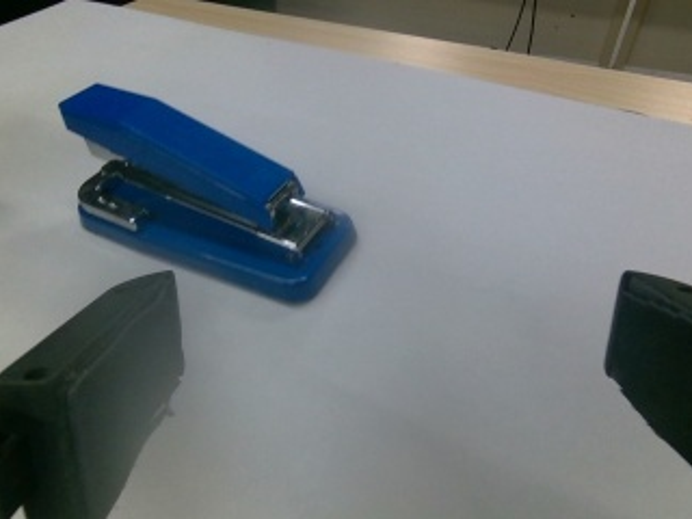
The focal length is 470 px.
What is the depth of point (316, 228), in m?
0.190
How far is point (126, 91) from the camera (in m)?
0.200
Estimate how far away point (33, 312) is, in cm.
19.2
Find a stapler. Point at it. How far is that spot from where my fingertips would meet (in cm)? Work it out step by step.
Where the fingertips would meet: pixel (386, 286), depth ≈ 11.2 cm
Stapler: pixel (193, 200), depth ≈ 19.8 cm
Forward = object depth - fingertip depth = 19.8 - 11.2 = 8.6 cm
Right of the fingertips ≈ -7.4 cm
Down from the fingertips ≈ -3.1 cm
Distance = sqrt(forward^2 + right^2 + down^2) = sqrt(8.6^2 + (-7.4)^2 + (-3.1)^2) = 11.8 cm
